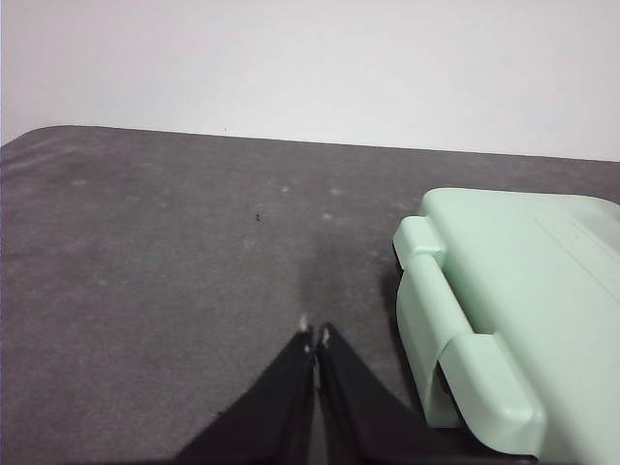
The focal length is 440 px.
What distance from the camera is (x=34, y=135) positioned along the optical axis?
628mm

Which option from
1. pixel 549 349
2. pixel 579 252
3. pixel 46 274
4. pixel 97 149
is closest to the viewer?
pixel 549 349

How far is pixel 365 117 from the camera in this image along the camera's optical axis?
70.2 cm

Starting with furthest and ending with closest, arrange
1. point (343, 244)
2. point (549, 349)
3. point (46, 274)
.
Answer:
point (343, 244) → point (46, 274) → point (549, 349)

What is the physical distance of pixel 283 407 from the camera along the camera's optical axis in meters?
0.08

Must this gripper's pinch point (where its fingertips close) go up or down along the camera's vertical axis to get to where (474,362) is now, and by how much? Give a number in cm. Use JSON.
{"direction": "down", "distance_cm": 2.8}

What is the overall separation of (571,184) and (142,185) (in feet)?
1.91

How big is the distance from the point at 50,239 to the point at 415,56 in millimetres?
538

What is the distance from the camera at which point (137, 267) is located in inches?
14.52

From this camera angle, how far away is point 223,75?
65.7 centimetres

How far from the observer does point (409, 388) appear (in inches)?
11.06

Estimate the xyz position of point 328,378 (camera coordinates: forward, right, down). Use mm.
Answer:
(93, 2, 31)

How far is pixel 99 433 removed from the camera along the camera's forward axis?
0.24 m

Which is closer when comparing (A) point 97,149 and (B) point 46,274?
(B) point 46,274

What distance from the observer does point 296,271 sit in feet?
1.26

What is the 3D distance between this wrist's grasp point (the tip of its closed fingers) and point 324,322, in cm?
21.0

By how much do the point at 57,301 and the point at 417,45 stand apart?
57.2cm

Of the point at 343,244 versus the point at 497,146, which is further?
the point at 497,146

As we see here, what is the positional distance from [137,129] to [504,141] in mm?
594

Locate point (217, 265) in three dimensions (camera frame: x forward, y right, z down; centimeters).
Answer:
(38.1, -8.6, 2.9)

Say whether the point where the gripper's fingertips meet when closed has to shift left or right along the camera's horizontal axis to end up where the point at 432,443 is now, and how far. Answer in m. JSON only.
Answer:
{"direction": "right", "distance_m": 0.017}

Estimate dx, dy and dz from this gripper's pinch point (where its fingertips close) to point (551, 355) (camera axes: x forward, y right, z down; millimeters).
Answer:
(67, 100, 23)

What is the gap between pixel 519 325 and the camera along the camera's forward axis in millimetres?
208

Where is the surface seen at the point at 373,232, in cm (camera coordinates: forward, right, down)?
(46.1, 5.9, 0.0)

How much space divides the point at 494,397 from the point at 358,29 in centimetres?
58.1

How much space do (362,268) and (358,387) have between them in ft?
1.04

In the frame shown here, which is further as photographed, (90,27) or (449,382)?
(90,27)
